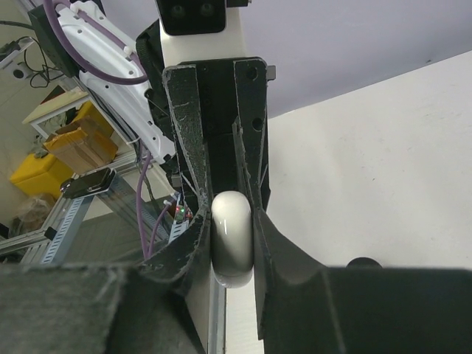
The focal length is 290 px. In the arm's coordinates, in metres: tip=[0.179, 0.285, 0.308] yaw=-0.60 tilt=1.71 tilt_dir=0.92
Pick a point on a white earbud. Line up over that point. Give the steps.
White earbud: pixel (231, 231)
Spot straight below the gripper: (234, 213)
Gap right in the picture: about 0.003 m
Gap up in the picture: about -0.021 m
Picture right, in the arm's axes = (cos(yaw), sin(yaw)) = (cos(-0.60), sin(-0.60)) = (0.825, -0.565)
Picture up, in the arm's axes = (-sin(yaw), cos(yaw)) = (0.565, 0.825)
Move = gap right * picture right + gap up * picture up = 0.003 * (0.825, -0.565) + (-0.021) * (0.565, 0.825) = (-0.009, -0.019) m
Goal = tip + move = (0.179, 0.285) + (-0.009, -0.019) = (0.170, 0.266) m
Length of the move = sqrt((-0.009)^2 + (-0.019)^2) = 0.021 m
Lined up before the move (within 0.02 m)? 0.021 >= 0.02, so no
